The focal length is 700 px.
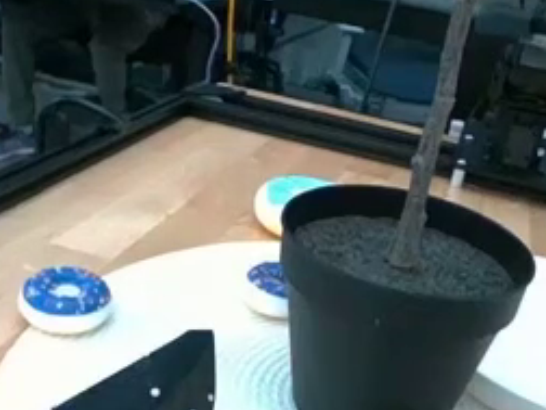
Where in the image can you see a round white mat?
[146, 332]

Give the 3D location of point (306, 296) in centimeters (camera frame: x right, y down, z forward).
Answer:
(1.5, 4.1, 31.0)

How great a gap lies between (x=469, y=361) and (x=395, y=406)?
4.0 cm

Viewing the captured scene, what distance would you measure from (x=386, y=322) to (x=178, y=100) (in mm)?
563

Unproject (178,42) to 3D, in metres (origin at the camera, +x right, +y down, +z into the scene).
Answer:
(-0.287, -0.502, 2.237)

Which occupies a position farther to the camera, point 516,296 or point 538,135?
point 538,135

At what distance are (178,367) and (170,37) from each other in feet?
7.336

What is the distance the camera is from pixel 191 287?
1.492ft

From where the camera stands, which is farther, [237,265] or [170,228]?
[170,228]

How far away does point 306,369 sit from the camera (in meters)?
0.336

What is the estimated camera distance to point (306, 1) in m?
1.141

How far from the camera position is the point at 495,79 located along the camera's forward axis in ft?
2.305

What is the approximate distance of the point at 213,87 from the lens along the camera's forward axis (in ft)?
2.822

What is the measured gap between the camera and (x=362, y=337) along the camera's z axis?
0.976 ft

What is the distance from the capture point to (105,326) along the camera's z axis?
40.0 cm

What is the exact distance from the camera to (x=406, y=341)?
29.3 centimetres

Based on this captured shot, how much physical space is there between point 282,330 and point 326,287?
5.30 inches

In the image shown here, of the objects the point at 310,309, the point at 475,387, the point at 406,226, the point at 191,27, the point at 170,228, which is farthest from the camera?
the point at 191,27
